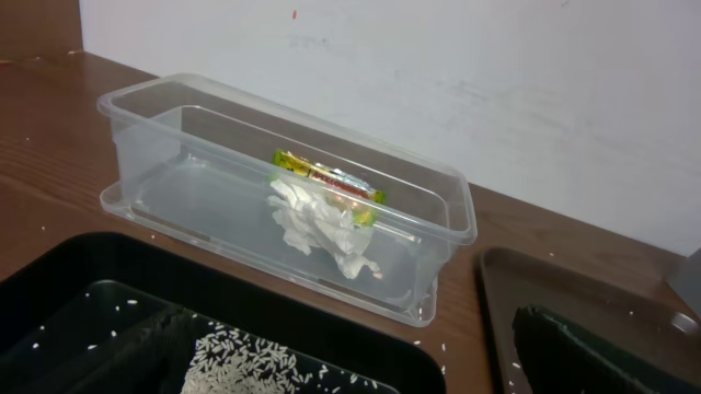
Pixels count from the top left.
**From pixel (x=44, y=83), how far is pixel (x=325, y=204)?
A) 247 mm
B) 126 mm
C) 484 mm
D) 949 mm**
C)

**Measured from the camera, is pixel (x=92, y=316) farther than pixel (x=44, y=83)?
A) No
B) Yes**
A)

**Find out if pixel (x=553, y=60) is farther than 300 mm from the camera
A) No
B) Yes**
B)

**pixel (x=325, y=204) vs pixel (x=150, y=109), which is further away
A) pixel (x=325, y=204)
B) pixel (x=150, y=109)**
B)

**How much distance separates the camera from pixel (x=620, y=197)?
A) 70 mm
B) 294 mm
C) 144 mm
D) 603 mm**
D)

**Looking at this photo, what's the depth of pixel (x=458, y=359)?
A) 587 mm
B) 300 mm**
B)

